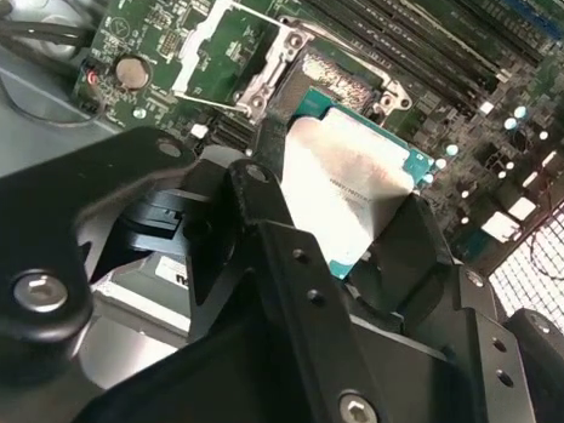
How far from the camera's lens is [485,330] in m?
0.094

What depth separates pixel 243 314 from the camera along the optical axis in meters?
0.081

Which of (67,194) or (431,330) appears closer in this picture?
(67,194)

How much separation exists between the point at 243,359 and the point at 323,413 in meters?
0.016

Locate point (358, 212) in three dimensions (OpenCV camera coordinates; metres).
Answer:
(0.024, 0.000, 0.149)

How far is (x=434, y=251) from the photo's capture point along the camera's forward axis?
126 mm

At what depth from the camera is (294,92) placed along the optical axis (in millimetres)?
315

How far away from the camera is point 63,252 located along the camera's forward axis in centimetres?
7.0

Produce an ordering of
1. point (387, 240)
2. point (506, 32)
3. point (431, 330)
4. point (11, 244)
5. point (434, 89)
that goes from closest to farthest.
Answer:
point (11, 244)
point (431, 330)
point (387, 240)
point (506, 32)
point (434, 89)

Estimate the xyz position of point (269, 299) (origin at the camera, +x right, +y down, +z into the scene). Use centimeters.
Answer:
(-0.2, 1.4, 7.9)

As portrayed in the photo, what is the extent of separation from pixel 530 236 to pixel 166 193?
290 mm

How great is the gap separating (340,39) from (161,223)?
9.07 inches

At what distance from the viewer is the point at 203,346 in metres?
0.072

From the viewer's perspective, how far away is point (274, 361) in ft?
0.237

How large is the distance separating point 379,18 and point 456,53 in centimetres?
5.5

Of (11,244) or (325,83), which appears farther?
(325,83)

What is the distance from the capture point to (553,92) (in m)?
0.306

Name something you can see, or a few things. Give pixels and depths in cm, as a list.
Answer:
- cpu (348, 183): 14.5 cm
